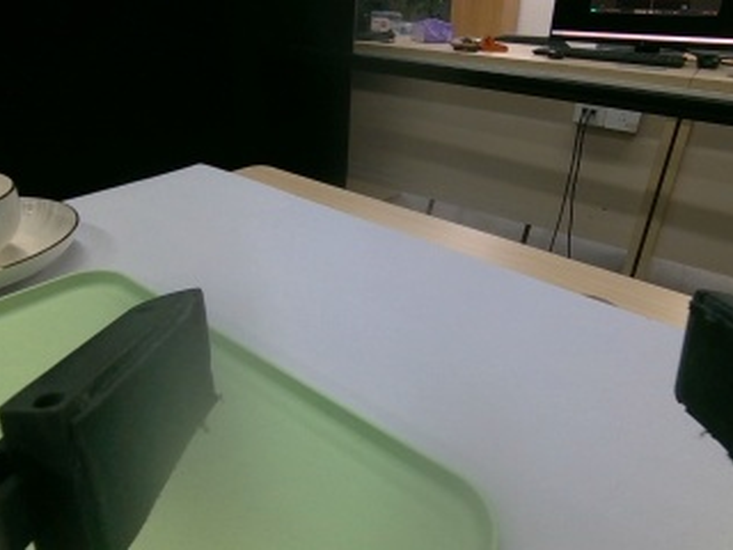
Depth ordering question: the tray seen at (292, 457) in front of the surface at (683, 161) relative to the camera?
Yes
Of the surface at (237, 365) and the surface at (259, 95), which one is farther from the camera?
The surface at (259, 95)
Determine the distance from the surface at (683, 161) to the tray seen at (292, 457).
About 131.5 cm
Is the surface at (303, 159) less than 76 cm from the camera?
No
Tell me how far into the scene the surface at (392, 200) sits, measured from the camera.
About 172.4 cm
How far does the surface at (280, 166) lie from the point of view of this shot?
About 129.3 cm
How much distance separates the camera from the surface at (411, 225)?
About 57.1 cm
